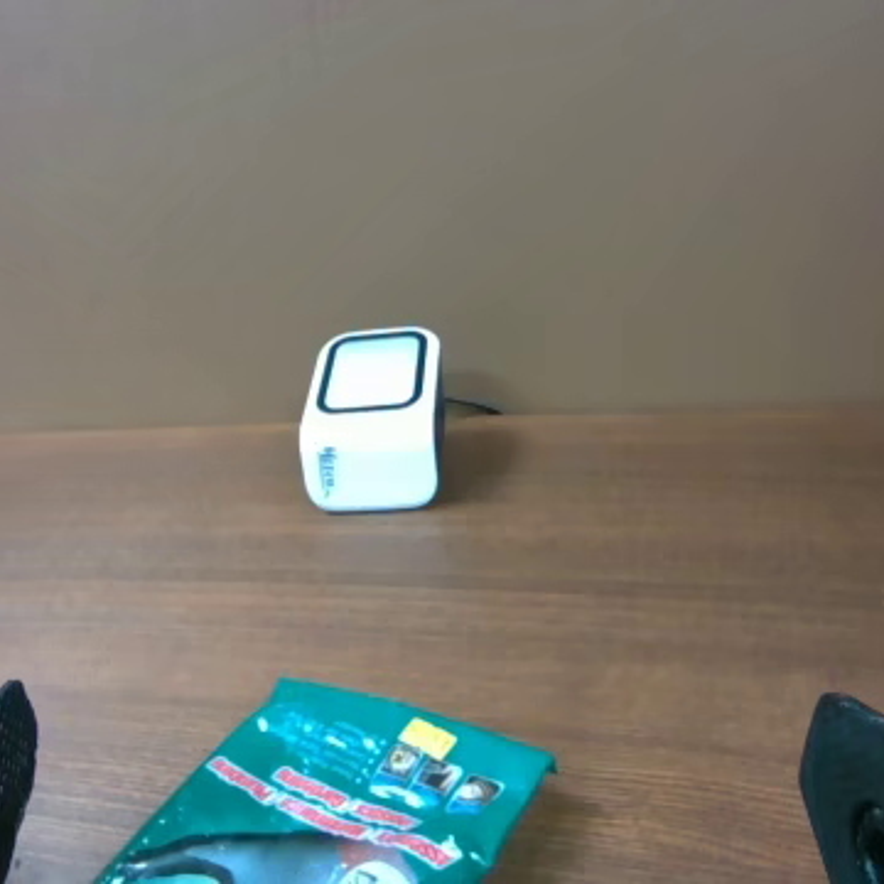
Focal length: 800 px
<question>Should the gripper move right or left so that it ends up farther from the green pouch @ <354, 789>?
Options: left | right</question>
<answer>right</answer>
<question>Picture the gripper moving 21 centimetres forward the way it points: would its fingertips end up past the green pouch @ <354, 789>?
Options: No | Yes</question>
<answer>Yes</answer>
